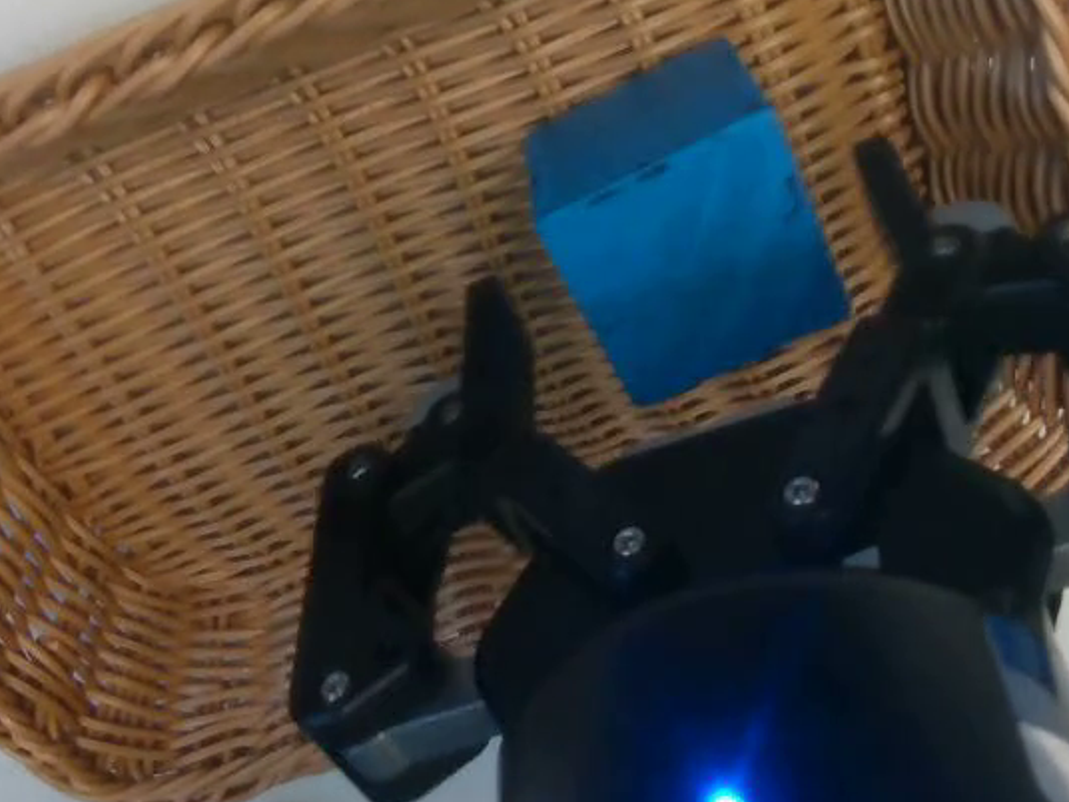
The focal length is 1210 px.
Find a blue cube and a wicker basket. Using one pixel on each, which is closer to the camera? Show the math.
Blue cube: at (689, 220), depth ≈ 23.8 cm
Wicker basket: at (180, 336), depth ≈ 30.8 cm
Comparison: 23.8 < 30.8
Closer to the camera: blue cube
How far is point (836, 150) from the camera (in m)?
0.289
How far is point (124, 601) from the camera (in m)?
0.343
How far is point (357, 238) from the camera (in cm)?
29.6
